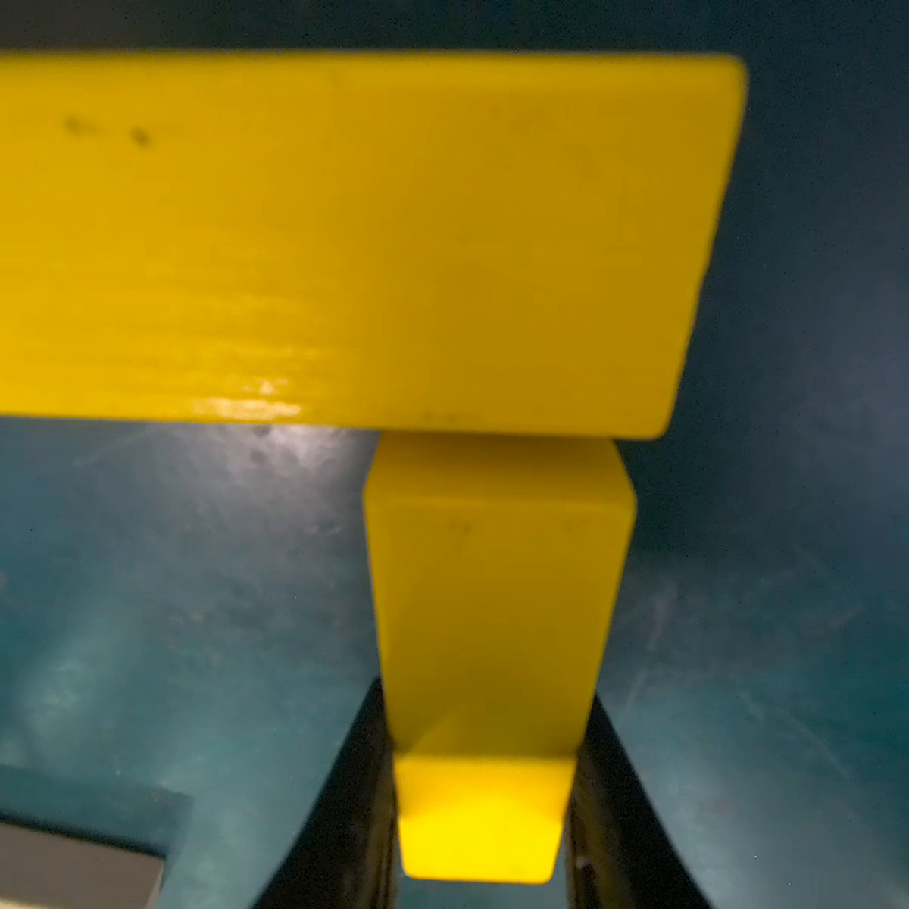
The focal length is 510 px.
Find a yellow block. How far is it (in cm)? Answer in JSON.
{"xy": [498, 522], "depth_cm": 5.8}
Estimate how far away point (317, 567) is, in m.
0.080
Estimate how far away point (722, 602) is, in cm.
8.1
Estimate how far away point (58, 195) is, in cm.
4.2
